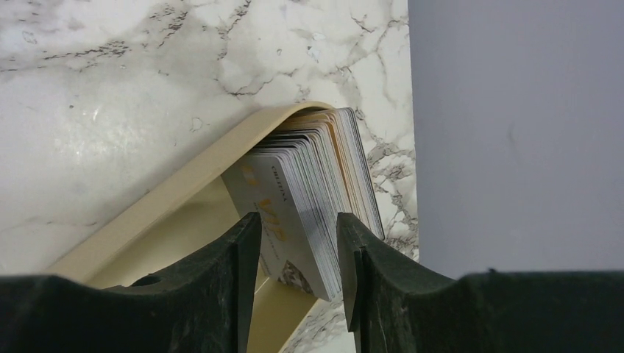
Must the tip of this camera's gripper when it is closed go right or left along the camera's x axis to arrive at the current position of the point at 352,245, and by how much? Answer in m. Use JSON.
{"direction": "right", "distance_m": 0.019}

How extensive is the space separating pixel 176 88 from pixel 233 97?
0.105ft

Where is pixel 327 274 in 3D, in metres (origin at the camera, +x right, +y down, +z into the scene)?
(0.007, 0.050, 0.166)

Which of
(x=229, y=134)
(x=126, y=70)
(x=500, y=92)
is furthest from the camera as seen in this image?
(x=500, y=92)

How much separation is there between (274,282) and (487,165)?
0.237 meters

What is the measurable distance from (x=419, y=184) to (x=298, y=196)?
256 millimetres

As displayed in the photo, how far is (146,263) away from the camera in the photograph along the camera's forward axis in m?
0.156

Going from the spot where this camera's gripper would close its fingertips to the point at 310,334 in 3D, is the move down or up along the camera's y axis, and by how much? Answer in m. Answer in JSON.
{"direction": "down", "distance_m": 0.103}

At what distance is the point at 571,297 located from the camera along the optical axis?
3.2cm

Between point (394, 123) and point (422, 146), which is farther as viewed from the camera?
point (422, 146)

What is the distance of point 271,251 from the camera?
0.183 metres

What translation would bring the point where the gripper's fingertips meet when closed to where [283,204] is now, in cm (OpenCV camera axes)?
(-0.8, -0.6, 0.3)

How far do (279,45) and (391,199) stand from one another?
178mm

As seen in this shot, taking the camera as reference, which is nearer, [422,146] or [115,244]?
[115,244]

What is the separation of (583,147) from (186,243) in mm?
303

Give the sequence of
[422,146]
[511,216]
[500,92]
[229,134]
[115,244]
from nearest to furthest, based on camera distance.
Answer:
[115,244] → [229,134] → [500,92] → [511,216] → [422,146]

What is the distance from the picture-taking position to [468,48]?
296 mm

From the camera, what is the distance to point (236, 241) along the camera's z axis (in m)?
0.103

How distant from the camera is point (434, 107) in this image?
33.2cm

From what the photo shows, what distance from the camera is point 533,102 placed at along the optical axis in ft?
0.888

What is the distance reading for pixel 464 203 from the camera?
0.338 meters

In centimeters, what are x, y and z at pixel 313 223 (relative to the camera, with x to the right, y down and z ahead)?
(-0.1, 2.1, 15.4)

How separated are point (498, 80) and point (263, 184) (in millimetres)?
248

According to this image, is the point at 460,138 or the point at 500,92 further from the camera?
the point at 460,138

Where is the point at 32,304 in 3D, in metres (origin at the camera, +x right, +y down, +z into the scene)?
(-0.028, 0.013, 0.032)

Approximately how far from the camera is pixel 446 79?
317mm

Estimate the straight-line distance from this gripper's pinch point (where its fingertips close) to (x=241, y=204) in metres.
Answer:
0.046
